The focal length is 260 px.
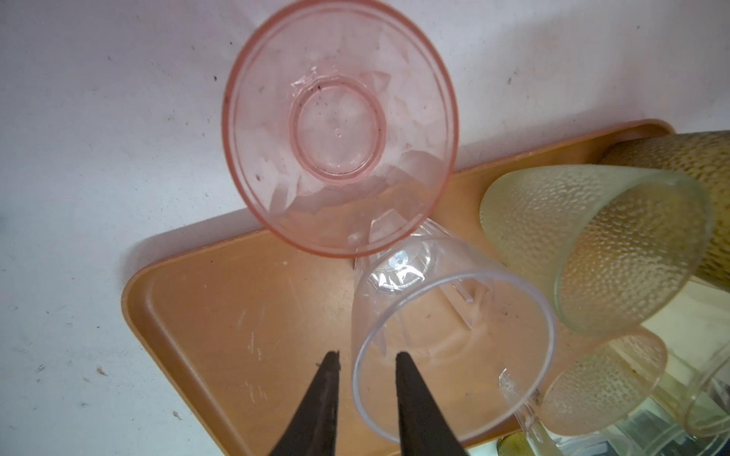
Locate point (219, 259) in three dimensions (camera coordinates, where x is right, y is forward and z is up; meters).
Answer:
(-0.094, 0.164, -0.021)

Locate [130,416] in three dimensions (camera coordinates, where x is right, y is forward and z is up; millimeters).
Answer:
(-187, 201, -142)

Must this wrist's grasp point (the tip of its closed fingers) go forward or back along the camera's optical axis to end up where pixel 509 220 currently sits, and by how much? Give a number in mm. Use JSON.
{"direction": "forward", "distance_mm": 47}

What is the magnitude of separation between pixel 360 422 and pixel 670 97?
0.338 meters

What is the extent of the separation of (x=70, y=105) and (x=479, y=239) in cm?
24.6

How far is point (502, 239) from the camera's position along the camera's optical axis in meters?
0.147

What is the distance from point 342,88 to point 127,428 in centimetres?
29.3

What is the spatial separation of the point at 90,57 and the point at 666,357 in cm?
31.8

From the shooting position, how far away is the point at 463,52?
14.4 centimetres

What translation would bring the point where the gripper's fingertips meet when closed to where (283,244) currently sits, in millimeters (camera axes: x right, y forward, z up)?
(-54, 73, 39)

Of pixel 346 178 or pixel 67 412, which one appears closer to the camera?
pixel 346 178

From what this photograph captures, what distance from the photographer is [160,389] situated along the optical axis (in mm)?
197

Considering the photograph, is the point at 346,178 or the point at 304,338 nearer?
the point at 346,178

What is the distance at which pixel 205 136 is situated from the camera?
13.9 cm

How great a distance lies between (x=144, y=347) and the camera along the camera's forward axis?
182 millimetres

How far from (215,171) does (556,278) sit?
0.177 meters

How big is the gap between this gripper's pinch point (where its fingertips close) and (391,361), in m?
0.043

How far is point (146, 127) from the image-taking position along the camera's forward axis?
0.134 m

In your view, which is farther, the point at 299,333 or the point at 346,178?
the point at 299,333

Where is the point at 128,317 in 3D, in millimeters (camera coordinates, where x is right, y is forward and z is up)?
(-146, 156, -53)

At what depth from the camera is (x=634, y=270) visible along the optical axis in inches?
5.12

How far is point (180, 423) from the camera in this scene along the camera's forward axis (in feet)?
0.695

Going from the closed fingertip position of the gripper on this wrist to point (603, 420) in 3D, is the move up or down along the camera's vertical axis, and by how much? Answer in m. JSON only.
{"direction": "down", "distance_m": 0.055}

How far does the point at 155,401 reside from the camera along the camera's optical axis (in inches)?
7.88

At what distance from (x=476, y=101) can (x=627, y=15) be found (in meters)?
0.099
